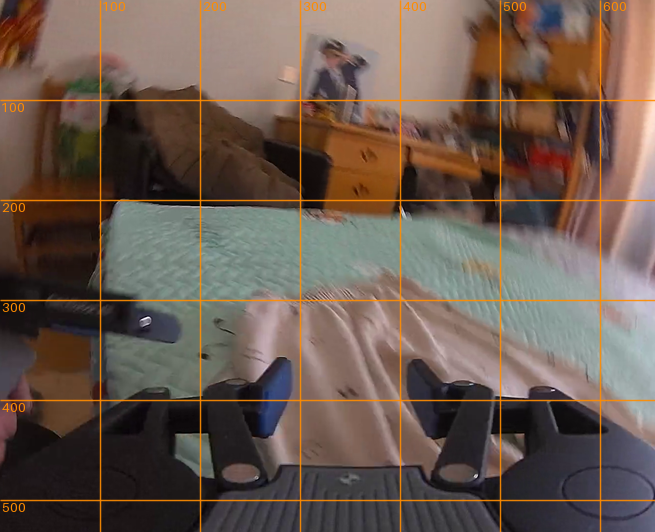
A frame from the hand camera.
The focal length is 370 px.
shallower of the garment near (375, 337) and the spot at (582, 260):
the garment near (375, 337)
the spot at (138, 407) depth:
2.9 inches
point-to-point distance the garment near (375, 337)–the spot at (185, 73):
63.8 inches
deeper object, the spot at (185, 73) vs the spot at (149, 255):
the spot at (185, 73)
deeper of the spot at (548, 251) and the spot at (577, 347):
the spot at (548, 251)
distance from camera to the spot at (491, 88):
84.1 inches
